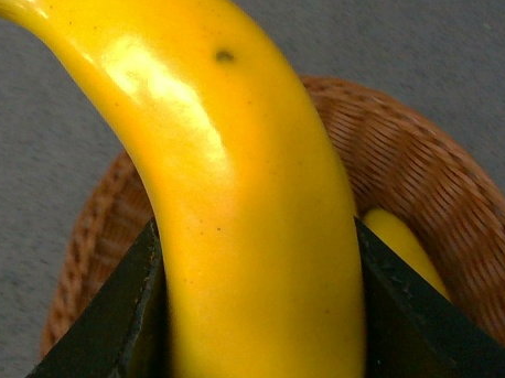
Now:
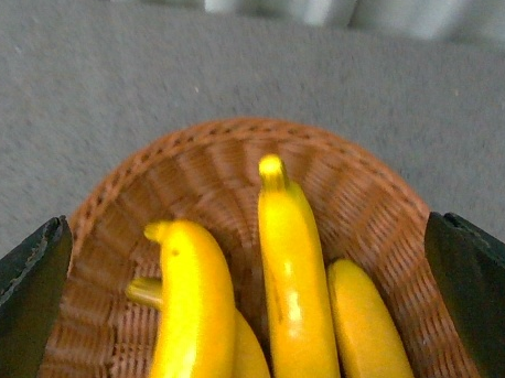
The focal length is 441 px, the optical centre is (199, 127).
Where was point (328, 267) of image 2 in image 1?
[358, 220]
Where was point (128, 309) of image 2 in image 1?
hidden
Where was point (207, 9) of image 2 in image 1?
out of view
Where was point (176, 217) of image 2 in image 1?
hidden
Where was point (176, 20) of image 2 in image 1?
out of view
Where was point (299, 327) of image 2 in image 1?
hidden
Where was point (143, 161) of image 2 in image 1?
hidden
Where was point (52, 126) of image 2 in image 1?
[70, 113]
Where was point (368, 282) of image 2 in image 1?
[406, 231]
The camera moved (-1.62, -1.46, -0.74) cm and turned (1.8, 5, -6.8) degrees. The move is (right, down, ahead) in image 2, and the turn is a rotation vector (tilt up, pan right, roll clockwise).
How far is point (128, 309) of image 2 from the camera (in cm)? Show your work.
Same point in image 1: hidden, so can't triangulate
Estimated depth ≈ 28.8 cm
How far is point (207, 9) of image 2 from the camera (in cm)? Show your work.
Same point in image 1: out of view, so can't triangulate
Estimated depth ≈ 48.2 cm
